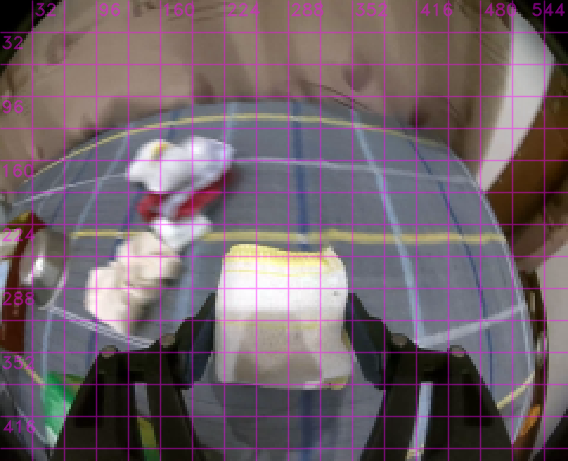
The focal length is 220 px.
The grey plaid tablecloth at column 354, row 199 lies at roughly 23.2 centimetres from the camera.
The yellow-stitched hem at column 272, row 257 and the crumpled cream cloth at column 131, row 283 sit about 12.8 centimetres from each other.
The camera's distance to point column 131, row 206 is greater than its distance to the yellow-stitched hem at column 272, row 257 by 11.9 centimetres.
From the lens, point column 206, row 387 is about 13.1 centimetres away.
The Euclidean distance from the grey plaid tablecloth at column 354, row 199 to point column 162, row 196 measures 20.2 centimetres.
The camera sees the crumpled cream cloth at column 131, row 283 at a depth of 14.5 centimetres.
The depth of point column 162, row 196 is 18.5 centimetres.
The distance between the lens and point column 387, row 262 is 19.3 centimetres.
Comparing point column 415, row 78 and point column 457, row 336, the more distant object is point column 415, row 78.
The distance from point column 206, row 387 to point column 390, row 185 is 28.9 centimetres.
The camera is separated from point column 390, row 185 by 24.7 centimetres.
